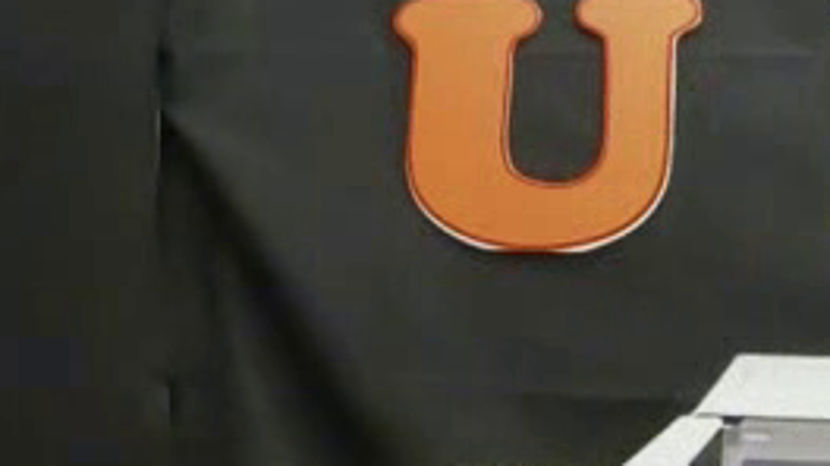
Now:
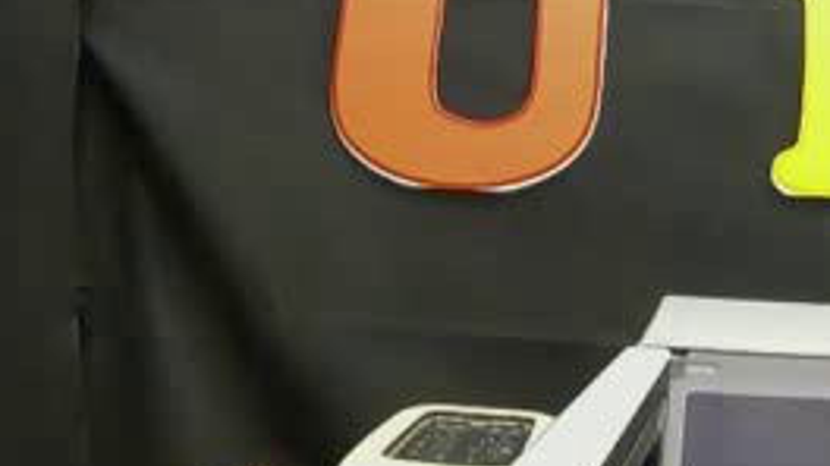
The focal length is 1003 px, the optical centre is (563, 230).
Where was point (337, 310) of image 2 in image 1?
[421, 375]
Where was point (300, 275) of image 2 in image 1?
[384, 337]
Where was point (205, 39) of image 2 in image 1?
[283, 107]
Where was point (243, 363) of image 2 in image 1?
[332, 430]
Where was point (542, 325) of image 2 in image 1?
[623, 384]
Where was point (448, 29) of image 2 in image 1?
[517, 91]
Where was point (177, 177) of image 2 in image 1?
[261, 243]
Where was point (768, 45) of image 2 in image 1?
out of view
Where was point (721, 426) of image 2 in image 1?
out of view
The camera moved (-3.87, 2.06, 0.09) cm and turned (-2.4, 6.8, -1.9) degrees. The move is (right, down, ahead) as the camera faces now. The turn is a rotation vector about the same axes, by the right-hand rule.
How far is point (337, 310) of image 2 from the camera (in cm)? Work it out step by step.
Match in image 1: (421, 375)
Lens distortion: too large to triangulate
Estimated depth ~ 93.9 cm
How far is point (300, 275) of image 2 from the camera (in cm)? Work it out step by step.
Match in image 1: (384, 337)
Lens distortion: too large to triangulate
Estimated depth ~ 93.8 cm
